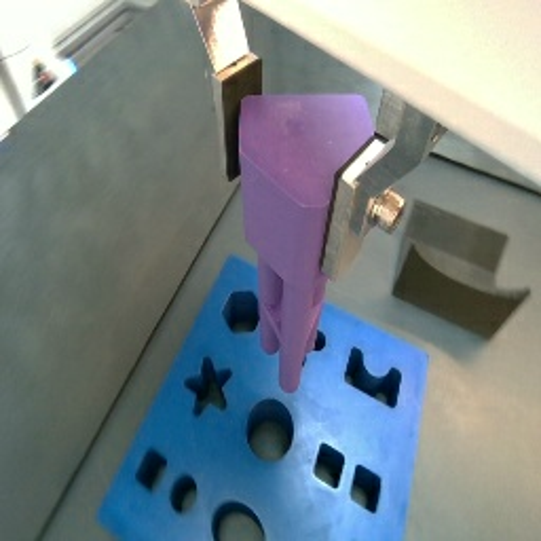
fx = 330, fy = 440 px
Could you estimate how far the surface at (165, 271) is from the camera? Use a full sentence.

The estimated depth of the surface at (165, 271) from the camera is 15.7 inches.

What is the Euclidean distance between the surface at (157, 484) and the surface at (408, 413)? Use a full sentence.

The distance of the surface at (157, 484) from the surface at (408, 413) is about 9.3 inches.

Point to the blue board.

(220, 444)

